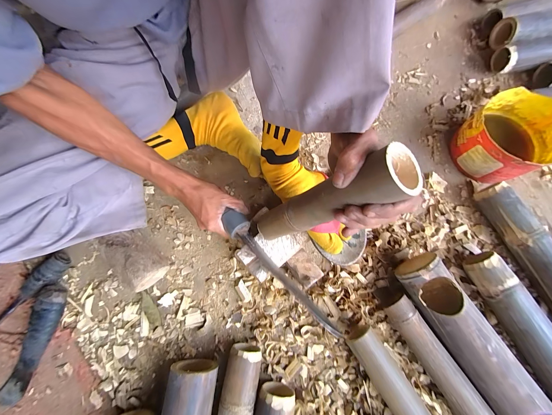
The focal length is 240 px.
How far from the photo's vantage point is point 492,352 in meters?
0.348

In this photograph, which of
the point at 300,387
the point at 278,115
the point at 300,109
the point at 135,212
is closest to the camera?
the point at 300,109

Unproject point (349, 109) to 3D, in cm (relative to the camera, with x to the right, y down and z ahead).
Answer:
(6.8, -9.0, 21.9)

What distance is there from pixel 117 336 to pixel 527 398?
0.647 m

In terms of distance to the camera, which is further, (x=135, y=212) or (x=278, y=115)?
(x=135, y=212)

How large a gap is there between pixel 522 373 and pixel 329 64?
494mm

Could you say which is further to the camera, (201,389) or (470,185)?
(470,185)

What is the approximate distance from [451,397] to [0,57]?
66.4 centimetres

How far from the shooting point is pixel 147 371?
424 millimetres

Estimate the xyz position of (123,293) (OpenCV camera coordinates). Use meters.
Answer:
(-0.293, 0.165, 0.458)

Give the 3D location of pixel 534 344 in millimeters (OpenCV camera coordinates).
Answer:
(400, 212, 370)

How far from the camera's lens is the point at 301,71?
0.679 feet

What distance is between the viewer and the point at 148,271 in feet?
1.307

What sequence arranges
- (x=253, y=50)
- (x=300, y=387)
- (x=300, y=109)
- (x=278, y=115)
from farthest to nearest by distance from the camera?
1. (x=300, y=387)
2. (x=278, y=115)
3. (x=300, y=109)
4. (x=253, y=50)

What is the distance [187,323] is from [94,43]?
0.460m

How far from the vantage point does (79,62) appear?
318mm

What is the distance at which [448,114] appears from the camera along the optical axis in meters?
0.534

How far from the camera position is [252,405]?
369 millimetres

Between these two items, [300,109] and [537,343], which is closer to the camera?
[300,109]

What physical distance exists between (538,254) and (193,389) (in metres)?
0.597

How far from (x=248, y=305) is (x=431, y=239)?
1.197 ft

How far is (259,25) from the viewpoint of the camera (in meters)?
0.178

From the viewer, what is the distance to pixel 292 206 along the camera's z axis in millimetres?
299
